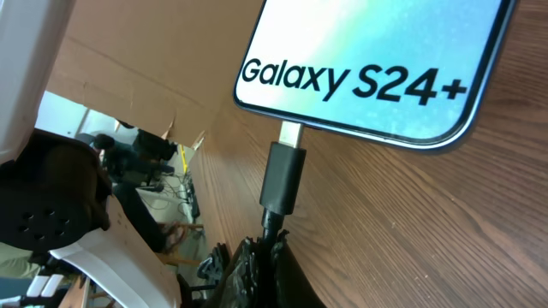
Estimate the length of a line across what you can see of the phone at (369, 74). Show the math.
Physical size ≈ 7.0 cm
Endpoints: (239, 74), (489, 74)
Apparent size = 489 - 239 = 250 px
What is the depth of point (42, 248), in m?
0.228
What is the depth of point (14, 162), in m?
0.206
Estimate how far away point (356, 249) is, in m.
0.367
